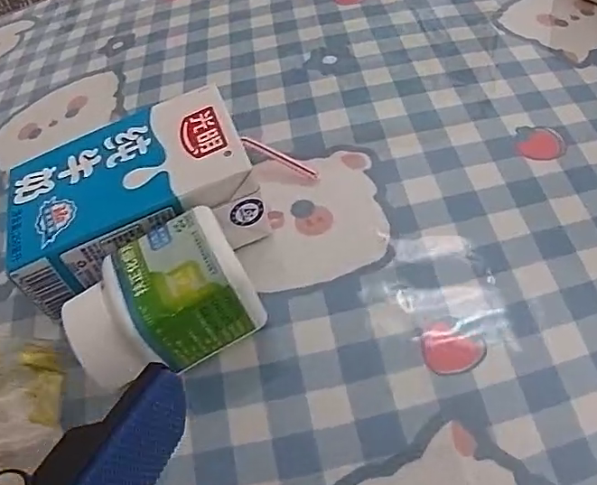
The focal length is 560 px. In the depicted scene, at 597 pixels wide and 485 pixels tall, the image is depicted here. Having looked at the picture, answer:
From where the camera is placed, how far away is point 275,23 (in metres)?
0.347

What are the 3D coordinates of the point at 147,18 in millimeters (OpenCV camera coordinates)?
(-119, -164, 386)

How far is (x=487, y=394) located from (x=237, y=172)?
0.121 meters

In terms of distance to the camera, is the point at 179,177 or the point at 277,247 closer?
the point at 179,177

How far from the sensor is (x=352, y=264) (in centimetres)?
22.5

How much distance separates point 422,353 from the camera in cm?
19.6

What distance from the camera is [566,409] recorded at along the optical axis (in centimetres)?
17.1

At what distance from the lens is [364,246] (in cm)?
22.9

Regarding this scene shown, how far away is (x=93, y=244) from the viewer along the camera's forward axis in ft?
0.669

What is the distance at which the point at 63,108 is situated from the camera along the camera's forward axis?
0.334m

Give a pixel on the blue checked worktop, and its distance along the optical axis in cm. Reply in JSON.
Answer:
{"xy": [401, 63], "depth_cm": 30.0}

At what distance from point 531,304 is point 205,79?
0.226m

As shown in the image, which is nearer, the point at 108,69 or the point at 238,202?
the point at 238,202

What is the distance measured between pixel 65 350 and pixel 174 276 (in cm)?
8.0

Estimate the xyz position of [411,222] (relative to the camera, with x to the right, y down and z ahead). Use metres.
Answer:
(0.047, -0.008, 0.232)

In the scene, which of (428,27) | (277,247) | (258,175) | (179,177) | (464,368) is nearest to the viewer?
(464,368)

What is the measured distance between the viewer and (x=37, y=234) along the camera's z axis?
0.206 meters

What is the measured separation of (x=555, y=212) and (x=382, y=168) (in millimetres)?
81
